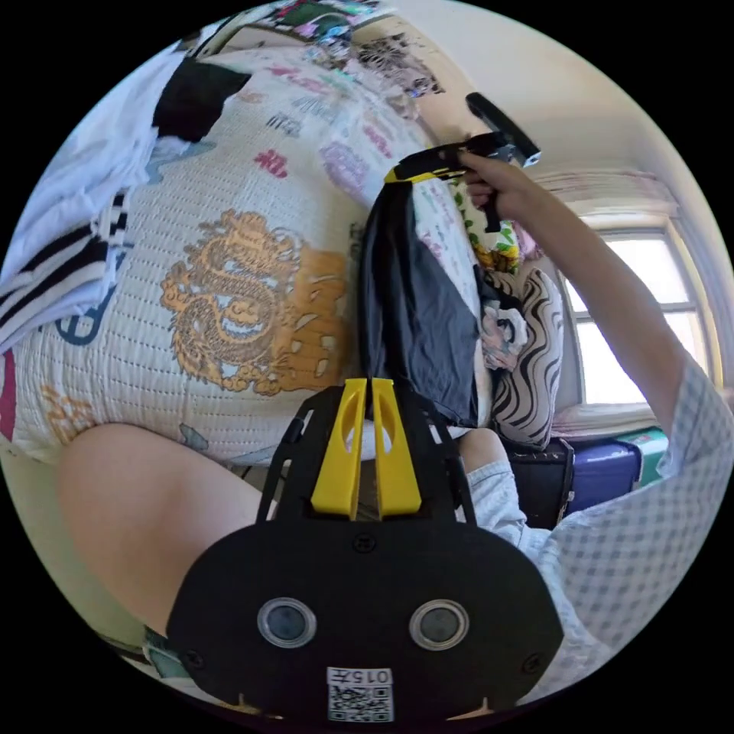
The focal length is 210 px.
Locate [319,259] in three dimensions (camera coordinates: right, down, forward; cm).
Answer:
(-7.1, -16.0, 26.8)

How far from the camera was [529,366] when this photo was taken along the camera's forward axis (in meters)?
0.944

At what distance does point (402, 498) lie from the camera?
0.204 feet

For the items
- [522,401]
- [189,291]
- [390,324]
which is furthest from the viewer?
[522,401]

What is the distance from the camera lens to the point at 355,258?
1.053 ft

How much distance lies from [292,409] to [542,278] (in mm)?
1774

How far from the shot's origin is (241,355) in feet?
0.613

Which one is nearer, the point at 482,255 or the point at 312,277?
the point at 312,277

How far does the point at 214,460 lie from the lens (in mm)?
188

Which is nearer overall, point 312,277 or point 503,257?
point 312,277

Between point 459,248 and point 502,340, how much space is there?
509 mm

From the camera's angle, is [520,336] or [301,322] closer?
[301,322]

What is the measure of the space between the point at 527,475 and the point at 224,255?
130.7 centimetres

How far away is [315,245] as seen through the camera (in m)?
0.263

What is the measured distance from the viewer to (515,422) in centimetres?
89.7

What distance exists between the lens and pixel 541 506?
75.3 centimetres

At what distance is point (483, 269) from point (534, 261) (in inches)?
25.03

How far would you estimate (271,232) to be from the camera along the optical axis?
0.211 m

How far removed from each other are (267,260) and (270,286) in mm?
33

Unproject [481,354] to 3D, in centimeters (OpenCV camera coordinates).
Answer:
(52.4, -9.7, 93.1)

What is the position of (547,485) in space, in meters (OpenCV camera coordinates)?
(0.890, 0.557, 0.770)

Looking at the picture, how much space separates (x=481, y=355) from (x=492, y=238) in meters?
0.903

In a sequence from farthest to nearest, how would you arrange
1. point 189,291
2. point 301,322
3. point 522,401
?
point 522,401 > point 301,322 > point 189,291
